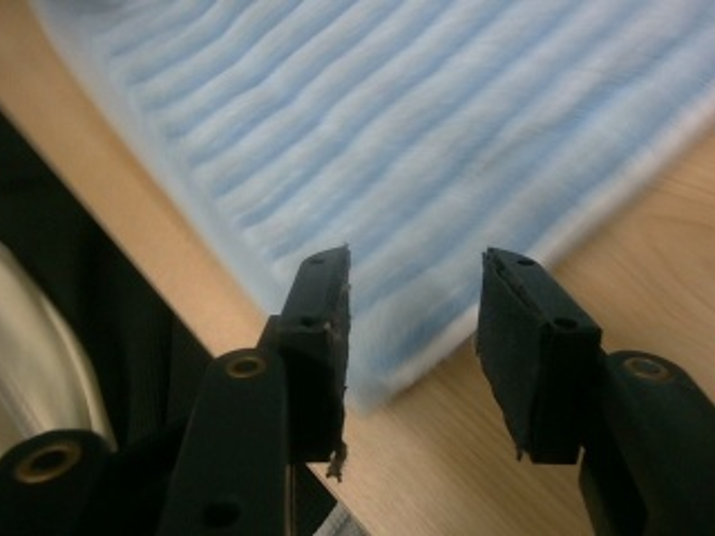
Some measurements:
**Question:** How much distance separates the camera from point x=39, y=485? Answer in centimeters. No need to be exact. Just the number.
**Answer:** 5

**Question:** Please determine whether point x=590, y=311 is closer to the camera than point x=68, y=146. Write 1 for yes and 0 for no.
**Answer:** 1

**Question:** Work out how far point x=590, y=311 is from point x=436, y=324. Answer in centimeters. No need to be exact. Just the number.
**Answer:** 5

